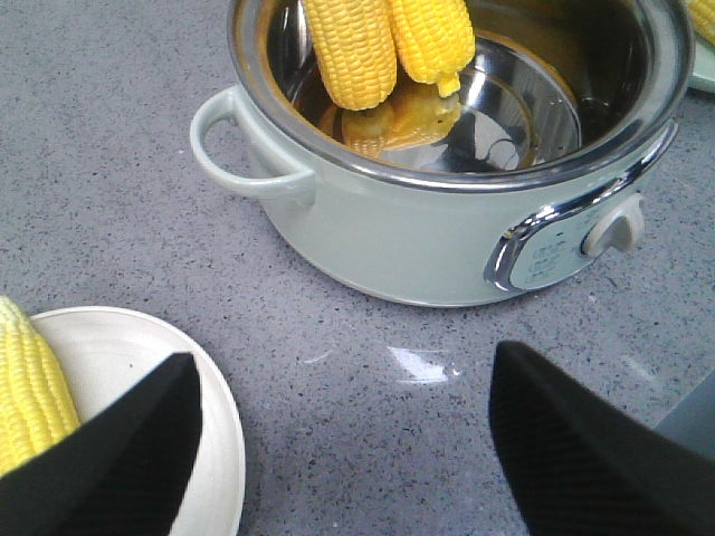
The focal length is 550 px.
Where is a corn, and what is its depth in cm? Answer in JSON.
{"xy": [432, 32], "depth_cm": 33.3}
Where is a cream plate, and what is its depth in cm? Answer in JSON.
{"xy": [107, 346], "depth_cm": 33.1}
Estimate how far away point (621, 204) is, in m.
0.264
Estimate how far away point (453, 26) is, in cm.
33.4
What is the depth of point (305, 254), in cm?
33.2
